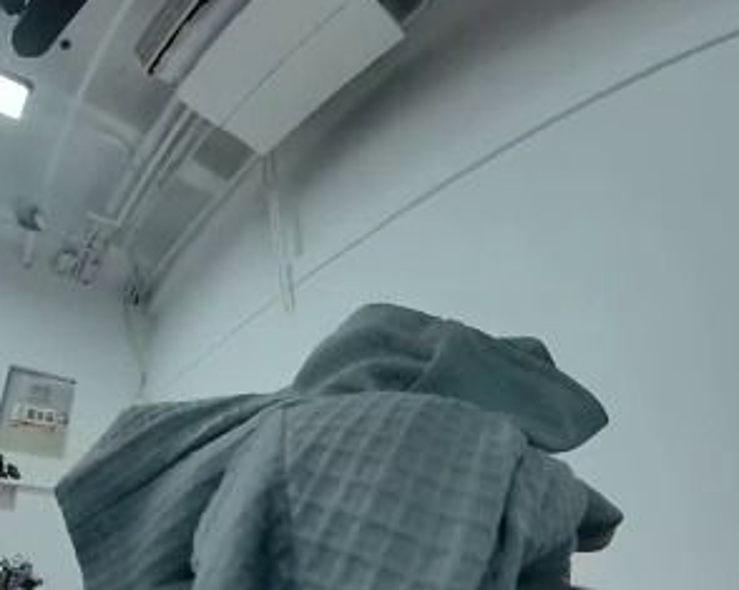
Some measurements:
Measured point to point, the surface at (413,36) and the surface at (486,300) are 5.4 ft apart.
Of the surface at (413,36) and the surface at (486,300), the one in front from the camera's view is the surface at (486,300).
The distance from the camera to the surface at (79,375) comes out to 7.6 ft.
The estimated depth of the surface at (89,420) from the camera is 7.3 ft.
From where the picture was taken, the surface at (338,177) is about 5.9 ft away.
